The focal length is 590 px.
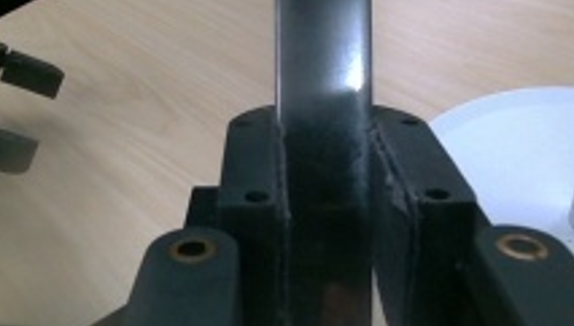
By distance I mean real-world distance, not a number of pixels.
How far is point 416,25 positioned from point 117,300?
0.300m

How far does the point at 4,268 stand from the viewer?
0.343m

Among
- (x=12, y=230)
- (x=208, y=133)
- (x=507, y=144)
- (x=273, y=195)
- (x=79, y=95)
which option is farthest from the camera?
(x=79, y=95)

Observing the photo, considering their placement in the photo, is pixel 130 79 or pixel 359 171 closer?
pixel 359 171

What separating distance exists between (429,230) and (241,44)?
1.359 feet

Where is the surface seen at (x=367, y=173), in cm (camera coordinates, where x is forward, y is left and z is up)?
(9.3, -1.3, -0.2)

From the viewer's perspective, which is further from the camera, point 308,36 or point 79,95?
point 79,95

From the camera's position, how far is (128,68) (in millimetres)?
476

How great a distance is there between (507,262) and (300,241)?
0.034 meters

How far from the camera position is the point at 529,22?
0.438 metres

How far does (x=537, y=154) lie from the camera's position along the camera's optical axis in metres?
0.334

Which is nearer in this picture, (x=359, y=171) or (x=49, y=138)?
(x=359, y=171)

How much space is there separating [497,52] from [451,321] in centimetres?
37.6

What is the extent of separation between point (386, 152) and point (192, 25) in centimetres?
44.5

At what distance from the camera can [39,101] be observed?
46.1 centimetres

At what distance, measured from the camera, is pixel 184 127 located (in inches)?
16.18

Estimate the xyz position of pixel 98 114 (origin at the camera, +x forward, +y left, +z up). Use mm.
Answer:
(436, 142, 37)

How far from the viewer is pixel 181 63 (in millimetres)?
468

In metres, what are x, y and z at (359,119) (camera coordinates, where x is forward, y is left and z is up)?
(0.092, -0.011, 0.007)

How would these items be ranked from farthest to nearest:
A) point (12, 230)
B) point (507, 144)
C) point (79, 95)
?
1. point (79, 95)
2. point (12, 230)
3. point (507, 144)

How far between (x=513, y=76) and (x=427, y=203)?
356 millimetres

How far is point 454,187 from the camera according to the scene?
0.080 metres

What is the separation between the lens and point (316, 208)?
93mm
